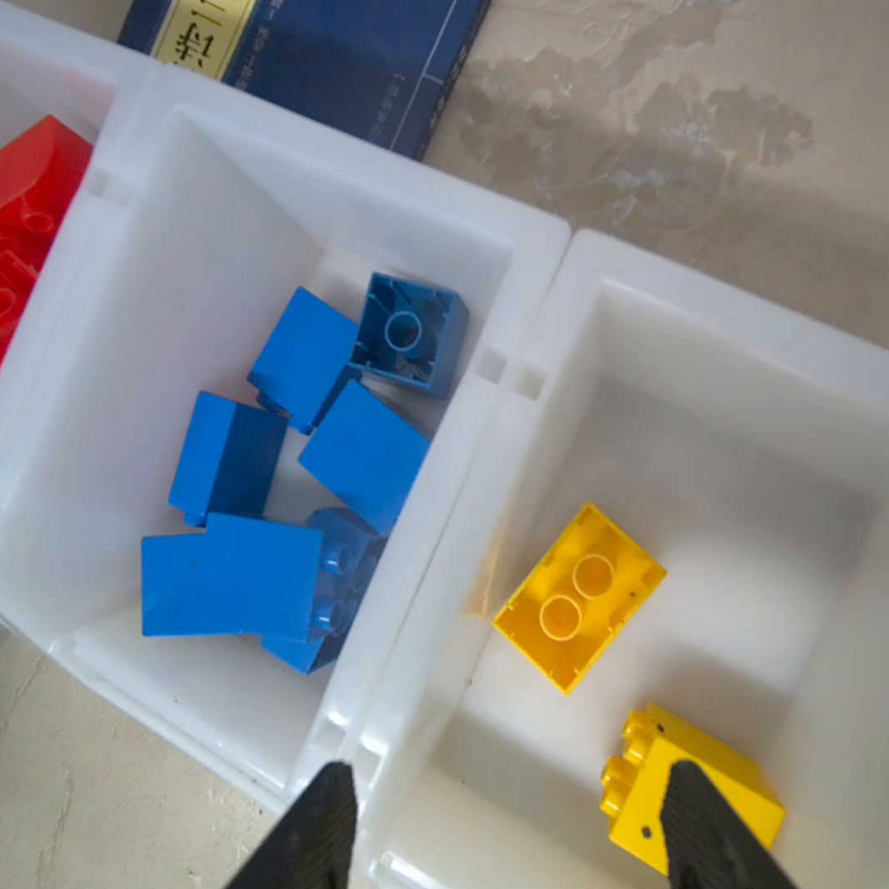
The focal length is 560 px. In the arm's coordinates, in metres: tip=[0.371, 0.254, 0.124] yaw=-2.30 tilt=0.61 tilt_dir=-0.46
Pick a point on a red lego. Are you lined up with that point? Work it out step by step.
Red lego: pixel (14, 192)
Spot straight below the gripper: (553, 688)
Error right in the image ≈ -0.182 m
Error up in the image ≈ 0.158 m
Image right, in the arm's axes = (cos(yaw), sin(yaw)) = (cos(-2.30), sin(-2.30)) = (-0.666, -0.746)
Image up, in the arm's axes = (-sin(yaw), cos(yaw)) = (0.746, -0.666)
Move = error right × image right + error up × image up = -0.182 × (-0.666, -0.746) + 0.158 × (0.746, -0.666) = (0.239, 0.031) m
Target = tip + move = (0.371, 0.254) + (0.239, 0.031) = (0.610, 0.285) m
Length of the move = √(0.239² + 0.031²) = 0.241 m
Lined up (within 0.02 m)? 0.241 ≥ 0.02, so no
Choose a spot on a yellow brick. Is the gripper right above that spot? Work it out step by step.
Yellow brick: pixel (593, 579)
Spot straight below the gripper: (553, 688)
Error right in the image ≈ 0.013 m
Error up in the image ≈ 0.032 m
Image right, in the arm's axes = (cos(yaw), sin(yaw)) = (cos(-2.30), sin(-2.30)) = (-0.666, -0.746)
Image up, in the arm's axes = (-sin(yaw), cos(yaw)) = (0.746, -0.666)
Move = error right × image right + error up × image up = 0.013 × (-0.666, -0.746) + 0.032 × (0.746, -0.666) = (0.015, -0.031) m
Target = tip + move = (0.371, 0.254) + (0.015, -0.031) = (0.386, 0.223) m
Length of the move = √(0.015² + (-0.031)²) = 0.034 m
Lined up (within 0.02 m)? 0.034 ≥ 0.02, so no
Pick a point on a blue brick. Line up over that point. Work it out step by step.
Blue brick: pixel (300, 372)
Spot straight below the gripper: (553, 688)
Error right in the image ≈ -0.091 m
Error up in the image ≈ 0.101 m
Image right, in the arm's axes = (cos(yaw), sin(yaw)) = (cos(-2.30), sin(-2.30)) = (-0.666, -0.746)
Image up, in the arm's axes = (-sin(yaw), cos(yaw)) = (0.746, -0.666)
Move = error right × image right + error up × image up = -0.091 × (-0.666, -0.746) + 0.101 × (0.746, -0.666) = (0.136, 0.001) m
Target = tip + move = (0.371, 0.254) + (0.136, 0.001) = (0.507, 0.255) m
Length of the move = √(0.136² + 0.001²) = 0.136 m
Lined up already (within 0.02 m)? 0.136 ≥ 0.02, so no
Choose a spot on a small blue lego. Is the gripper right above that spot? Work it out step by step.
Small blue lego: pixel (416, 319)
Spot straight below the gripper: (553, 688)
Error right in the image ≈ -0.045 m
Error up in the image ≈ 0.114 m
Image right, in the arm's axes = (cos(yaw), sin(yaw)) = (cos(-2.30), sin(-2.30)) = (-0.666, -0.746)
Image up, in the arm's axes = (-sin(yaw), cos(yaw)) = (0.746, -0.666)
Move = error right × image right + error up × image up = -0.045 × (-0.666, -0.746) + 0.114 × (0.746, -0.666) = (0.115, -0.042) m
Target = tip + move = (0.371, 0.254) + (0.115, -0.042) = (0.486, 0.212) m
Length of the move = √(0.115² + (-0.042)²) = 0.122 m
Lined up (within 0.02 m)? 0.122 ≥ 0.02, so no
